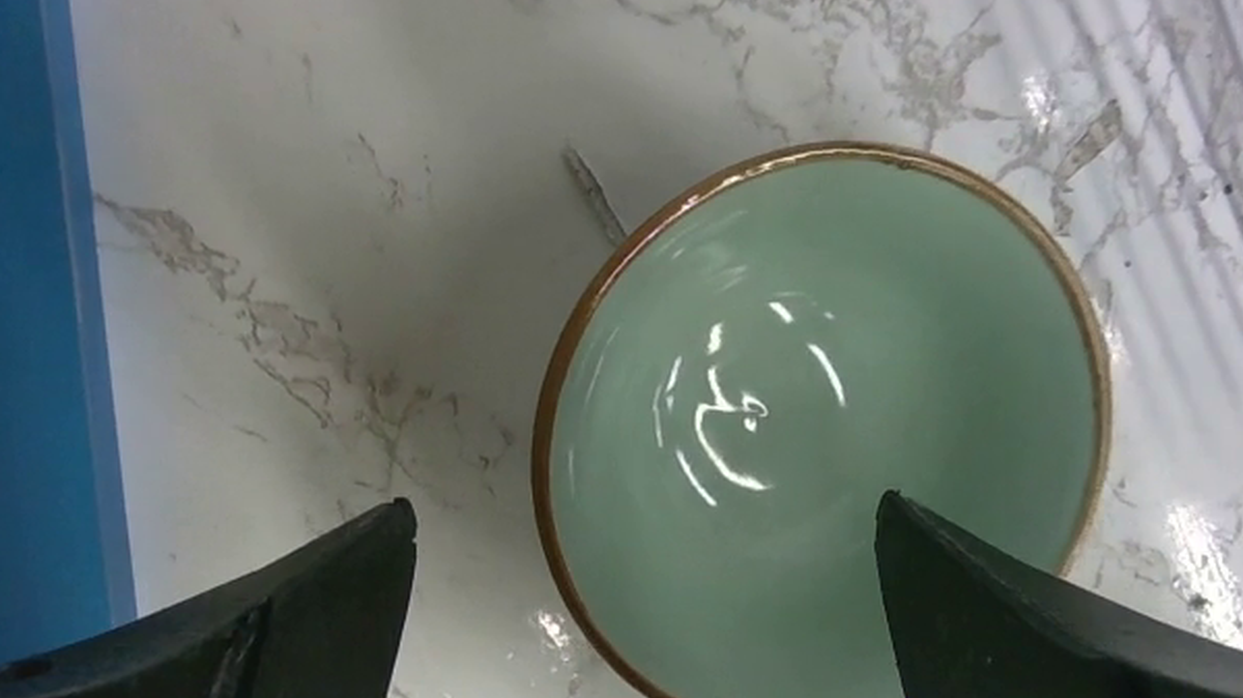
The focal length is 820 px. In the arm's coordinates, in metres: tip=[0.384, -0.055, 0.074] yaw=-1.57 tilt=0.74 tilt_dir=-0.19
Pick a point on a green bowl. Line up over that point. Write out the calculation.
Green bowl: at (844, 322)
Going straight down, the gripper lands at: (612, 466)
Offset right in the image ~ 0.057 m
Offset up in the image ~ 0.034 m
Image right, in the arm's axes = (cos(yaw), sin(yaw)) = (cos(-1.57), sin(-1.57)) = (0.001, -1.000)
Image up, in the arm's axes = (-sin(yaw), cos(yaw)) = (1.000, 0.001)
Move = offset right * image right + offset up * image up = 0.057 * (0.001, -1.000) + 0.034 * (1.000, 0.001) = (0.034, -0.057) m
Goal = tip + move = (0.384, -0.055) + (0.034, -0.057) = (0.418, -0.112) m
Distance to move = sqrt(0.034**2 + (-0.057)**2) = 0.066 m
Lined up before moving (within 0.02 m)? 0.066 >= 0.02, so no
